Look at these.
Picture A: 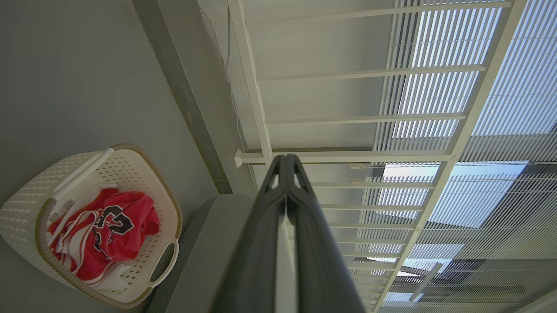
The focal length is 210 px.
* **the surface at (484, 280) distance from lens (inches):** 64.9
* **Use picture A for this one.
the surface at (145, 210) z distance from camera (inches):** 17.9
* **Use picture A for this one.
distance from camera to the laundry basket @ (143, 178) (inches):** 18.6
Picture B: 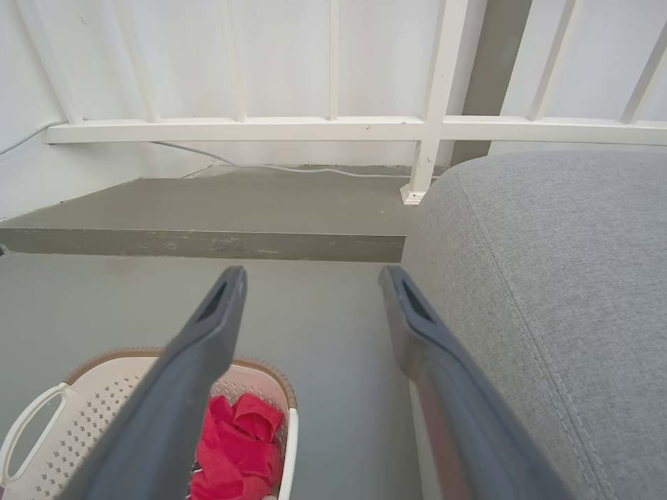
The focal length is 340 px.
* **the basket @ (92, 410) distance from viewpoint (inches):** 16.0
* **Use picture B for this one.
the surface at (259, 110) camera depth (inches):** 36.8
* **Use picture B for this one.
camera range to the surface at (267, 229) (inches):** 28.6
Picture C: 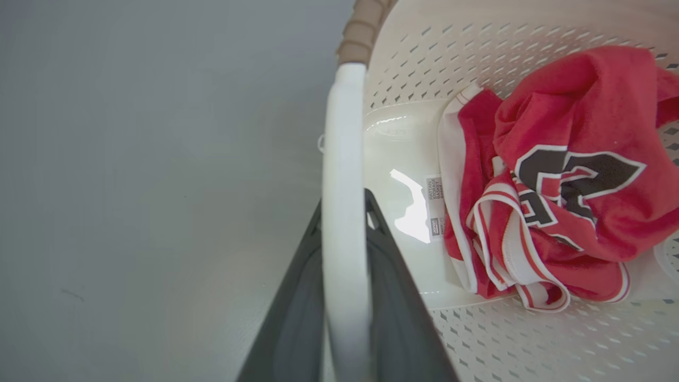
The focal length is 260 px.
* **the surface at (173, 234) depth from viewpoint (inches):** 8.8
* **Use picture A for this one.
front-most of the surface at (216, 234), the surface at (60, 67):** surface at (60, 67)
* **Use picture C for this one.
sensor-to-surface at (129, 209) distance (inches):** 8.7
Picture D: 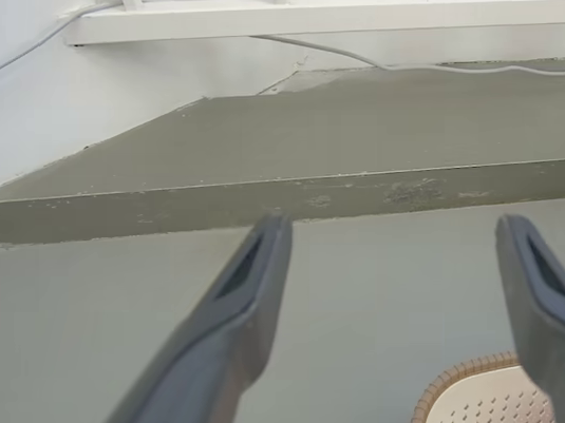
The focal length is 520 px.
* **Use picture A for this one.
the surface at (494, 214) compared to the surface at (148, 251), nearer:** surface at (148, 251)
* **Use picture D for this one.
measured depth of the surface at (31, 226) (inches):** 29.9
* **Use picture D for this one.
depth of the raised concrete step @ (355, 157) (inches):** 29.0
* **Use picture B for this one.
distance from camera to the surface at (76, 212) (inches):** 30.5
